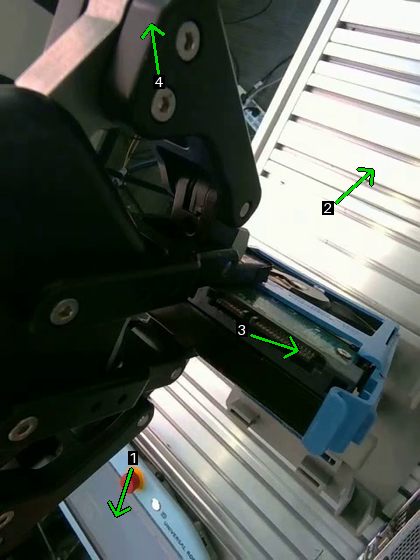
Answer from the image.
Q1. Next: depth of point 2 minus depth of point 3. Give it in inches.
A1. 11.6 inches

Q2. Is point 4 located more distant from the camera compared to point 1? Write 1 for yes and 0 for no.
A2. 0

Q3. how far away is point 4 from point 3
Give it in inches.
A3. 3.7 inches

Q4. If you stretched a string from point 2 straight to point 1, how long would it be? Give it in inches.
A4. 25.1 inches

